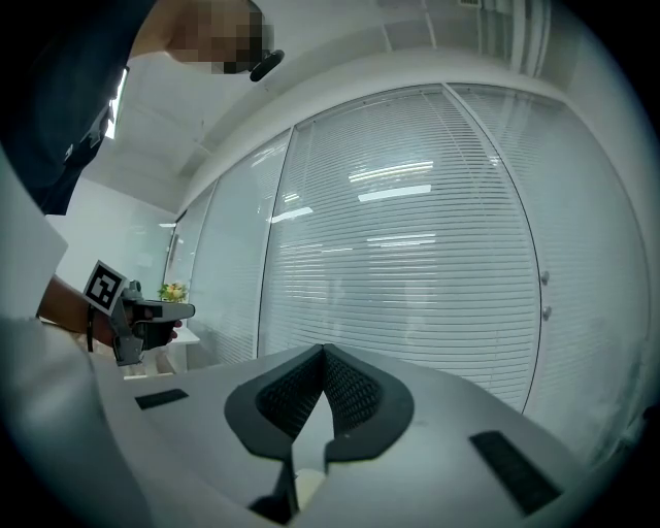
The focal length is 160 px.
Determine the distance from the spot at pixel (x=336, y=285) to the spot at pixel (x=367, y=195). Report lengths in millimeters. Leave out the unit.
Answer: 338
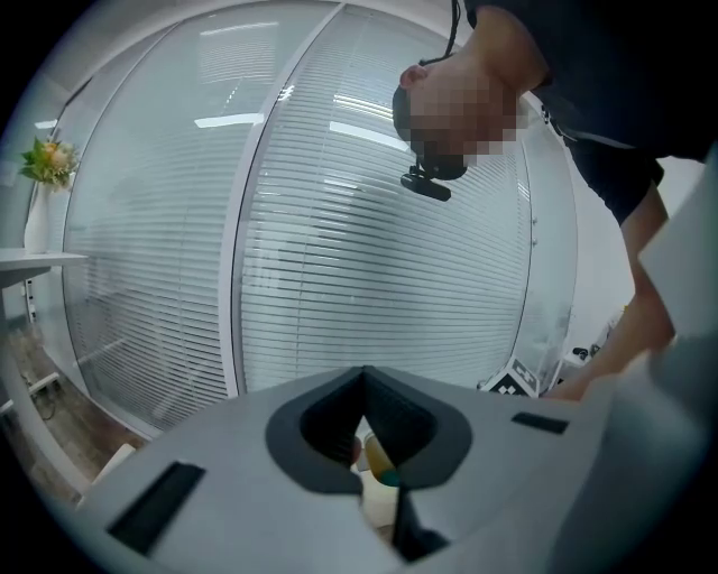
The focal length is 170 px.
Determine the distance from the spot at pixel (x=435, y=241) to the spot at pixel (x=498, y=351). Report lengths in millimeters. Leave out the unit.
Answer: 621
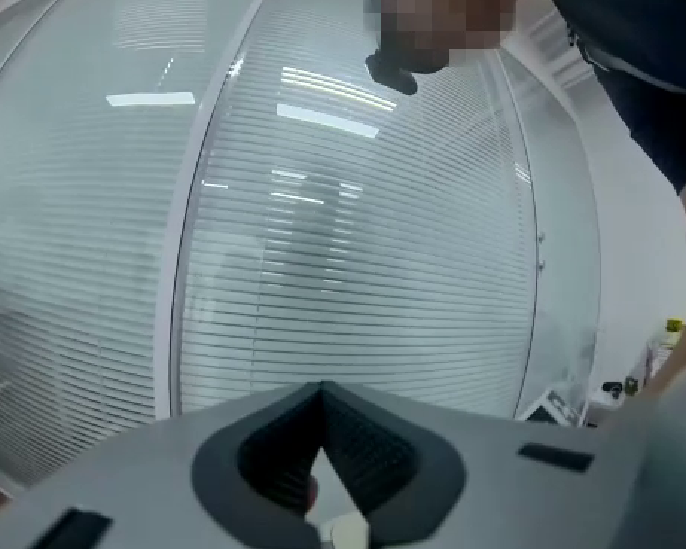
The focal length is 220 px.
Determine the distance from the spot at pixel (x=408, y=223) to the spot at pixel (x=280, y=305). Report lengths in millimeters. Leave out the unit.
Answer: 328
